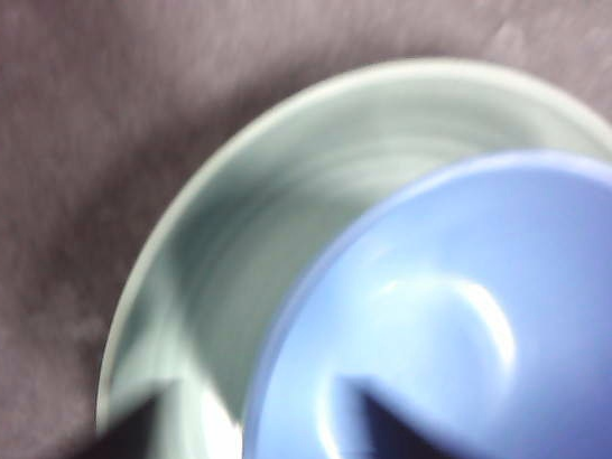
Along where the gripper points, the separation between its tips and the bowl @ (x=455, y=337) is 0.052m.
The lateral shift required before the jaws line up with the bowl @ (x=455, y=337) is 0.066m to the right.
